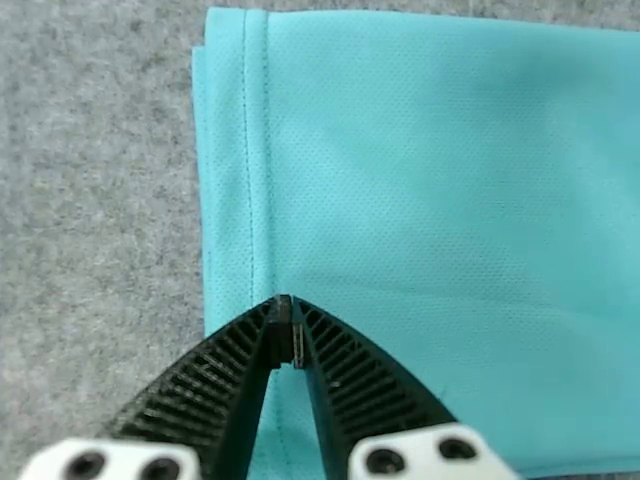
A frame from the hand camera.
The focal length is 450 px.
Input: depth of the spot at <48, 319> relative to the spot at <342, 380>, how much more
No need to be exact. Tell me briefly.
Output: It's 57 mm farther away.
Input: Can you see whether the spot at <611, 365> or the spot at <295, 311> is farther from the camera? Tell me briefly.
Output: The spot at <611, 365> is further away.
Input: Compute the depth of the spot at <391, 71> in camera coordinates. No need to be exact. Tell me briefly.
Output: Looks like 145 mm.
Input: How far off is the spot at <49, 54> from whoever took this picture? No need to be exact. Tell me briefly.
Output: It's about 156 mm away.
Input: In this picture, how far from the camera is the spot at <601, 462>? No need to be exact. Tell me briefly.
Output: 139 mm, roughly.
